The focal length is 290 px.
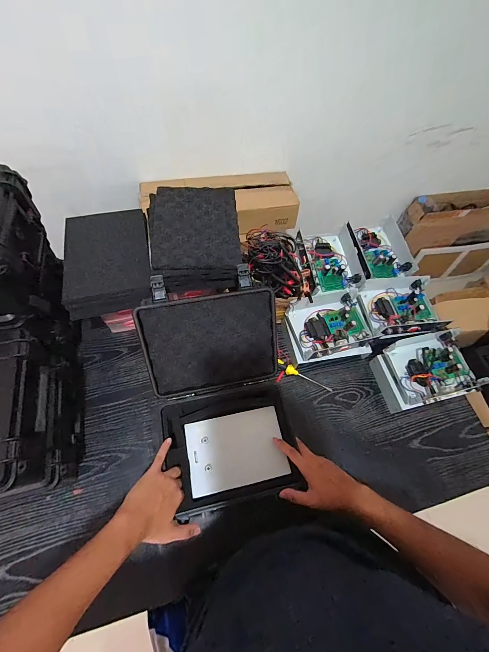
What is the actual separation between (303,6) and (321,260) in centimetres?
154.8

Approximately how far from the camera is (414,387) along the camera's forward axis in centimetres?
68.0

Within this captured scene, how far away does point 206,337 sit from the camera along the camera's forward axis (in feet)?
1.93

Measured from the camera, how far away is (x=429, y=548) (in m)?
0.43

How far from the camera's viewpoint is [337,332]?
0.72 metres

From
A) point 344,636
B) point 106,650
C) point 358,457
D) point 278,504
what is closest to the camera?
point 344,636

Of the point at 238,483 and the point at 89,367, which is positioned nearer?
the point at 238,483

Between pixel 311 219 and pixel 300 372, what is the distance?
1716mm

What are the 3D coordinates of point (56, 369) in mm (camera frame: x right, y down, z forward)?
(-406, 95, 616)

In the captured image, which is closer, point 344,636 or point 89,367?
point 344,636

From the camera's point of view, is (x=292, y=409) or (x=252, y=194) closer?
(x=292, y=409)

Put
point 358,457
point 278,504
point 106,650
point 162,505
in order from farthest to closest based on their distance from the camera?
point 106,650 > point 358,457 > point 278,504 > point 162,505

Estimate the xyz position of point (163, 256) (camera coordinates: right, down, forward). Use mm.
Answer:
(-178, -152, 629)

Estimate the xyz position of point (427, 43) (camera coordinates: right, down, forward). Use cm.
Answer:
(76.1, -117.0, 118.6)

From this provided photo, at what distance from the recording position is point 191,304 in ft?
1.83

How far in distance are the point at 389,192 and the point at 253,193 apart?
0.99 meters

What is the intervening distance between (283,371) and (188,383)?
0.856ft

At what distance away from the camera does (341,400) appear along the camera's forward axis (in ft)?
2.46

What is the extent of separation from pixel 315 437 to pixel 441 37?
162.0 centimetres

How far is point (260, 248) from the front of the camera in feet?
2.38

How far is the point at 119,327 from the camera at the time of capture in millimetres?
792

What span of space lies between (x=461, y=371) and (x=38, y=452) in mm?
945

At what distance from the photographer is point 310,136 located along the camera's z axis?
1793 millimetres
